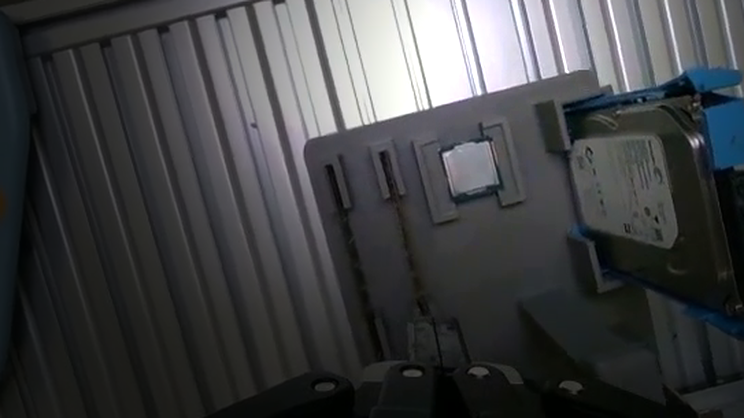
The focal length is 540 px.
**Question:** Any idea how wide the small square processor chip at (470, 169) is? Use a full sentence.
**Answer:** The real width of the small square processor chip at (470, 169) is roughly 1.3 in.

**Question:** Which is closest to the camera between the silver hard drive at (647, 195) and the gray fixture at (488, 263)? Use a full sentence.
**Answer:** Out of the silver hard drive at (647, 195) and the gray fixture at (488, 263), closest to the camera is the silver hard drive.

